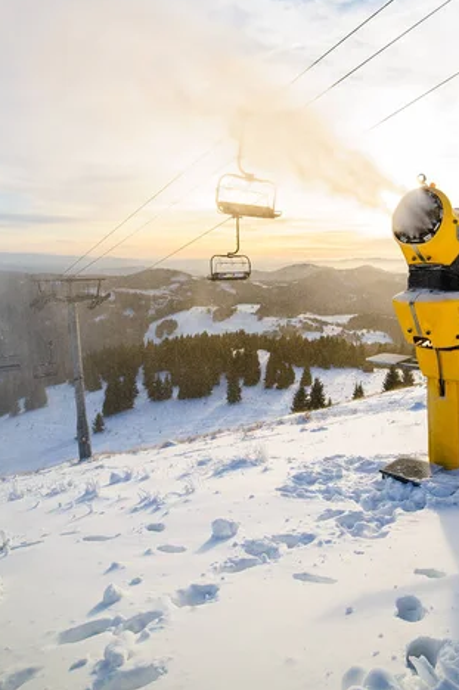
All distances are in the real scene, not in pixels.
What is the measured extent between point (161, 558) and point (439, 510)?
8.64 ft

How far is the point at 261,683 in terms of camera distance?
98.9 inches

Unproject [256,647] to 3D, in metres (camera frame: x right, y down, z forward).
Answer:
(0.16, 1.76, 2.82)

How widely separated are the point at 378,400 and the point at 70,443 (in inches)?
1244

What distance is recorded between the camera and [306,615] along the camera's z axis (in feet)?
10.1

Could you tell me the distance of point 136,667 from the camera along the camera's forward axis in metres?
2.72

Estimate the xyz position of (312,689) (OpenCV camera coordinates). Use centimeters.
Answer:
(41, 170, 241)

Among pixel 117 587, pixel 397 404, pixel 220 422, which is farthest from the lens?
pixel 220 422

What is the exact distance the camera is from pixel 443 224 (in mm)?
4952

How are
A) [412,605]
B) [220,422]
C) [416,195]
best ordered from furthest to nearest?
[220,422] > [416,195] > [412,605]

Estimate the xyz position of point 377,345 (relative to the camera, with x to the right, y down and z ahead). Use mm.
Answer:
(23640, 69, 72926)

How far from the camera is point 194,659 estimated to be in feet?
9.05

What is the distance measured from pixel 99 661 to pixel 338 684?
138cm

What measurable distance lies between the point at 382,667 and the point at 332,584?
979 mm

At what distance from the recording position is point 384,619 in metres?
2.87

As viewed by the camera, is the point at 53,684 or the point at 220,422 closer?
the point at 53,684

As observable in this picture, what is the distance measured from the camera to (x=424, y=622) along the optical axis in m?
2.77

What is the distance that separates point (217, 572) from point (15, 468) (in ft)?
124

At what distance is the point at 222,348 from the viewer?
56059 millimetres

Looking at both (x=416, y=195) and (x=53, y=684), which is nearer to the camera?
(x=53, y=684)

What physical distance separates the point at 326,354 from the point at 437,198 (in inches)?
2009

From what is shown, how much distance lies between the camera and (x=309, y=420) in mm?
13889

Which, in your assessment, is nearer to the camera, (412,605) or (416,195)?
(412,605)
